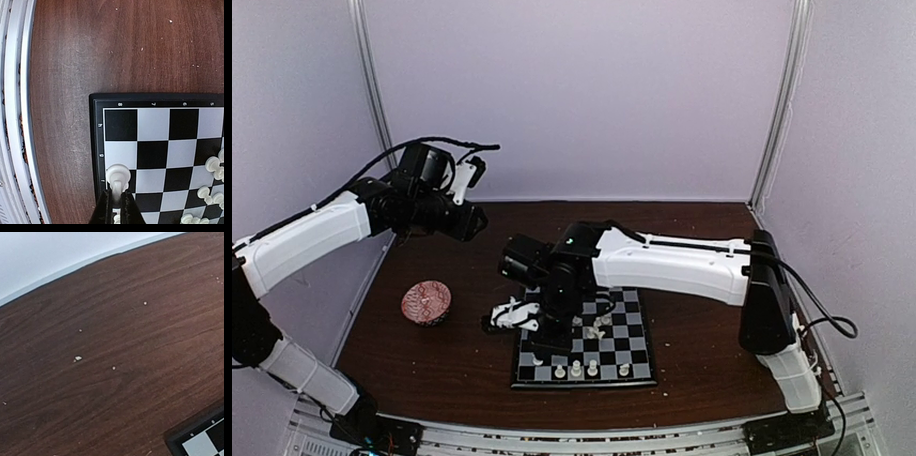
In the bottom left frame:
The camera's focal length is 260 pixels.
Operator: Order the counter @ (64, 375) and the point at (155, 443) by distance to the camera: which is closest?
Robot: point at (155, 443)
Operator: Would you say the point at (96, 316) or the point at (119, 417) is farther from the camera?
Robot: point at (96, 316)
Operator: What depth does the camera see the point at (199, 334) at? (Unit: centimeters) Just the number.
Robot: 37.6
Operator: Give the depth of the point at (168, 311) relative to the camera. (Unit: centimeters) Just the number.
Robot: 40.3
